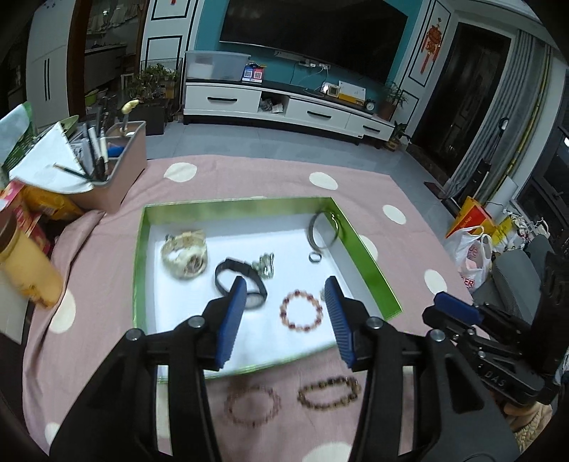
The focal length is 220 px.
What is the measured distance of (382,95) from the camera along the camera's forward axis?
1.91 metres

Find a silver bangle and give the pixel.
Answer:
(322, 229)

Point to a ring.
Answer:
(314, 258)

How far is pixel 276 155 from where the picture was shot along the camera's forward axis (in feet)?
4.83

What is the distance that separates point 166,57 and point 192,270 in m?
1.97

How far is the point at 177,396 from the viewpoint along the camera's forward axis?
0.134ft

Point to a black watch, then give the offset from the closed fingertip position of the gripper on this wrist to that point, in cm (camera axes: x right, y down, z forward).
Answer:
[255,300], offset (-3.3, 5.3, 11.3)

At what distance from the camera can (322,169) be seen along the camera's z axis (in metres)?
0.55

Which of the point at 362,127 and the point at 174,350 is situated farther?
the point at 362,127

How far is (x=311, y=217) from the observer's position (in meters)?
0.36

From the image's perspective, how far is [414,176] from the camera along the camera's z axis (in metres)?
1.96

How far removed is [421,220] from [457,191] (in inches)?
75.36

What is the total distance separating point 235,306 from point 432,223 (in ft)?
5.79

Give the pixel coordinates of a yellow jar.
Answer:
(25, 263)

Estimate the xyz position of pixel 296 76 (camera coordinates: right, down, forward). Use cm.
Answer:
(10.8, -138.2, 169.6)

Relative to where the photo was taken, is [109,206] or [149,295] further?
[109,206]

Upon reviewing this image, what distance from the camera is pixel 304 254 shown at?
0.34 meters

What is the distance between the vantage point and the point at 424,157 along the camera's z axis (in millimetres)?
2292

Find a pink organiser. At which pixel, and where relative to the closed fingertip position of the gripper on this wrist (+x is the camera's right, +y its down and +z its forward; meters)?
(110,167), offset (-0.299, -0.134, 0.146)

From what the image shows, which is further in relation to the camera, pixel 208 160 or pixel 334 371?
pixel 208 160

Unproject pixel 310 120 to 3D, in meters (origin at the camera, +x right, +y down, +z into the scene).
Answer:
(0.226, -0.920, 1.752)

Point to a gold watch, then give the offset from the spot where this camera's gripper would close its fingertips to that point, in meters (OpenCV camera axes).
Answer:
[185,253], offset (-0.117, -0.001, 0.109)

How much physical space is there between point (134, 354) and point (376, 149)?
2554 mm
